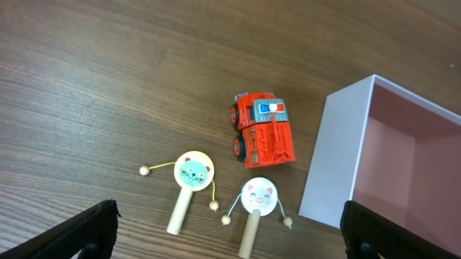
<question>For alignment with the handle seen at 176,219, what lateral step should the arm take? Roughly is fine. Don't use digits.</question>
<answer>six centimetres left</answer>
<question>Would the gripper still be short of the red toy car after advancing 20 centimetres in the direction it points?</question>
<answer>no</answer>
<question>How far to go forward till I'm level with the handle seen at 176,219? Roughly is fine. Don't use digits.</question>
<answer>thirteen centimetres</answer>
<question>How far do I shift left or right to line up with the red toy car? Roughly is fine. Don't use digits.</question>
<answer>four centimetres right</answer>
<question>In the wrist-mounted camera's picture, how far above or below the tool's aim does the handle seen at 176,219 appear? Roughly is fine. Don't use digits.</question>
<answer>fourteen centimetres down</answer>
